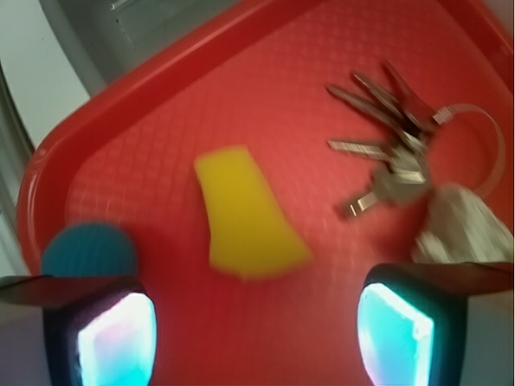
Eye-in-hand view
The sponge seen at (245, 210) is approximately 0.032m in width.
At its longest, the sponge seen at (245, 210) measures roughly 0.057m.
